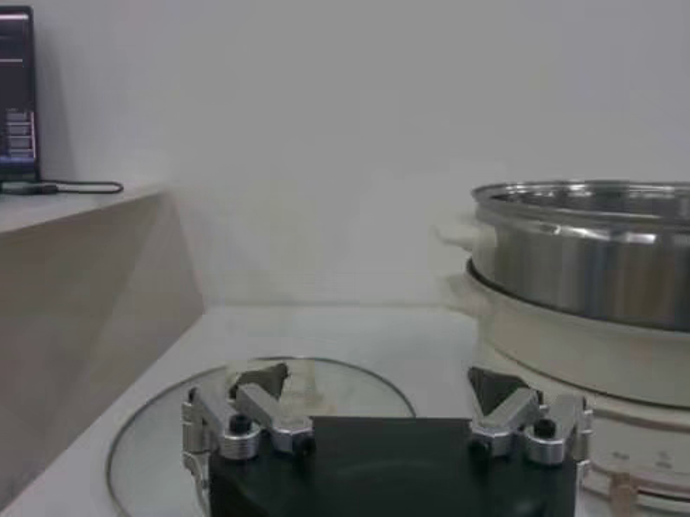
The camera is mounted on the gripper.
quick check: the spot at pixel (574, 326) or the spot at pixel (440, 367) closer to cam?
the spot at pixel (574, 326)
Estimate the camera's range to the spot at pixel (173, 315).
801 mm
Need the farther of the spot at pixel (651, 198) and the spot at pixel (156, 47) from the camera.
the spot at pixel (156, 47)
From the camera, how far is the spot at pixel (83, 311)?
819 mm
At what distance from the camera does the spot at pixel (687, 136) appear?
644 mm
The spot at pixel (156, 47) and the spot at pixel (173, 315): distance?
429 mm
